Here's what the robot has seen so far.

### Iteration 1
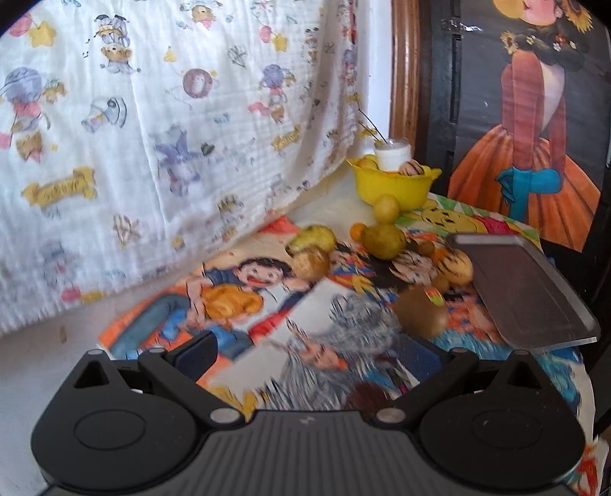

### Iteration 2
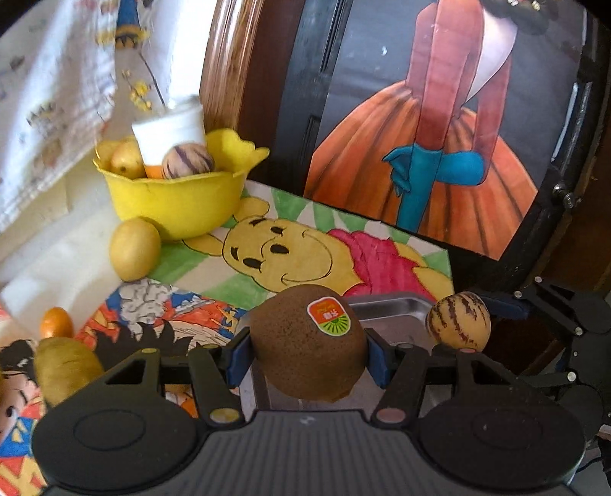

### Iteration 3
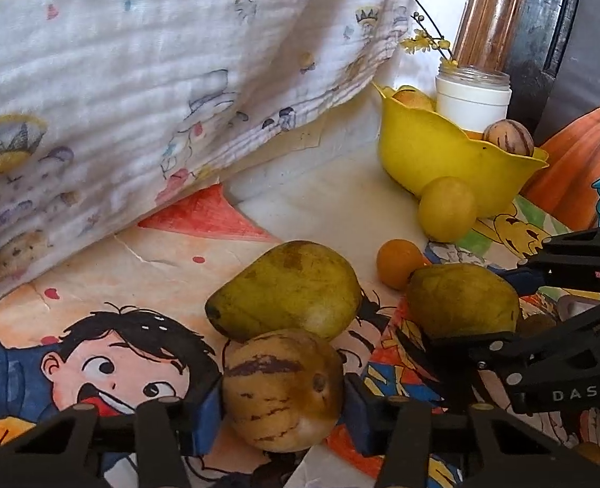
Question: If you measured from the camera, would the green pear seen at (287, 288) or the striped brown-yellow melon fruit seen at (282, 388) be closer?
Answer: The striped brown-yellow melon fruit

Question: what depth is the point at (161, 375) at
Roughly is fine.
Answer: 0.16m

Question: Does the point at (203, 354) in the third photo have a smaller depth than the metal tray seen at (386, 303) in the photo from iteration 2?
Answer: Yes

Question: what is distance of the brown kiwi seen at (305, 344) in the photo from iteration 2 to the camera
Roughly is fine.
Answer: 0.11m

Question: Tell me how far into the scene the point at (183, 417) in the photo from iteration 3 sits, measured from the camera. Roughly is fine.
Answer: 0.10m

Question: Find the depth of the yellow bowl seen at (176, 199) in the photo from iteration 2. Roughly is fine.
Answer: 0.25m

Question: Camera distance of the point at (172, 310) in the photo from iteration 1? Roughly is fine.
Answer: 0.30m

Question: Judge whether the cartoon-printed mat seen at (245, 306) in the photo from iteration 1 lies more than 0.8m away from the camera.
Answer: No

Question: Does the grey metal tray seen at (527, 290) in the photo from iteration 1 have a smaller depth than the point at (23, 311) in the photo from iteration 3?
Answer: No

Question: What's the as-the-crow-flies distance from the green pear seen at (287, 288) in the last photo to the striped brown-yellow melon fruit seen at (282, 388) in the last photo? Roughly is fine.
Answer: 0.05m

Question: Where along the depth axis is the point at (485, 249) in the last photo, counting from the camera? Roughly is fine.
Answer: 0.36m

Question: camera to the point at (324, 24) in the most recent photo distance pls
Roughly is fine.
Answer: 0.26m

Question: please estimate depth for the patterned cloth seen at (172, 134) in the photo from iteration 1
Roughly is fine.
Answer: 0.23m

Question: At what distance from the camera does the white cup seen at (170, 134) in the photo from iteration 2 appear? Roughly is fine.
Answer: 0.24m

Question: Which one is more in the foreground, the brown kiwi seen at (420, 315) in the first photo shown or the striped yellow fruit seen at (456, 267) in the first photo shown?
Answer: The brown kiwi

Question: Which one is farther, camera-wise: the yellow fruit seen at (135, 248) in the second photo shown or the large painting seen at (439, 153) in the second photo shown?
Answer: The large painting

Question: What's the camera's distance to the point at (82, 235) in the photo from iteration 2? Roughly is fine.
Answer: 0.28m

